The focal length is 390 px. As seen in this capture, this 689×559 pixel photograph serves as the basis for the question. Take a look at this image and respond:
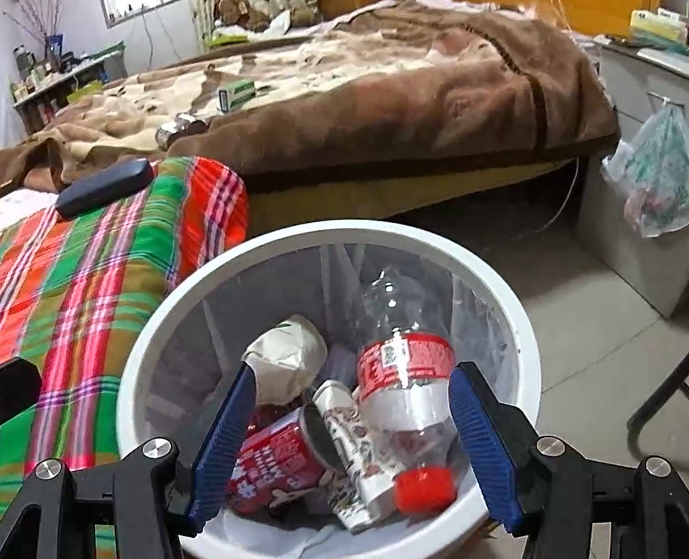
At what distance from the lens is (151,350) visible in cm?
22.9

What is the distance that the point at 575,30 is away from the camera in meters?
0.93

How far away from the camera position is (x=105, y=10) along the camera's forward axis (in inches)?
71.55

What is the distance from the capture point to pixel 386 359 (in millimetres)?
207

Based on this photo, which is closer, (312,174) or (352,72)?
(312,174)

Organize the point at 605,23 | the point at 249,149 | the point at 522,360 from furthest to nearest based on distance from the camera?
the point at 605,23 > the point at 249,149 > the point at 522,360

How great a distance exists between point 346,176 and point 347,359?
17.75 inches

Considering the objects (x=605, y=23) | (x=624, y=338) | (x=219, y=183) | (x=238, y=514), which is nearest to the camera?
(x=238, y=514)

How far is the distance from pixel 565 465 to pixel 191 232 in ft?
1.35

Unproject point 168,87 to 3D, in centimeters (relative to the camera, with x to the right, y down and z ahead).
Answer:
(-61.0, -66.4, 114.7)

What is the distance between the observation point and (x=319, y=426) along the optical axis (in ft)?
0.70

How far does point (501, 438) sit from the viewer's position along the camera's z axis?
0.08m

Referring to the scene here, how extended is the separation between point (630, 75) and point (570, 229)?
50.5 centimetres

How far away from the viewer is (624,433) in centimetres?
55.9

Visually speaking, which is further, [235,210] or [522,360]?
[235,210]

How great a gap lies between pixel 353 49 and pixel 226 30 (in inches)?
58.40

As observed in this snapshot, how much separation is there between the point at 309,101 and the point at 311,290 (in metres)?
0.49

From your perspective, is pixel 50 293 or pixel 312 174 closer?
pixel 50 293

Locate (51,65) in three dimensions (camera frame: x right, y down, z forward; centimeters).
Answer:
(-195.5, -141.3, 177.3)

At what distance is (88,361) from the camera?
8.75 inches

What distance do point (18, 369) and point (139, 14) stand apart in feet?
9.48

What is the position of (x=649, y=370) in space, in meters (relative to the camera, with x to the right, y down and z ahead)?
(0.646, 0.197, 0.634)

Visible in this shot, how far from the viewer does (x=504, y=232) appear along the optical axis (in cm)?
102.1
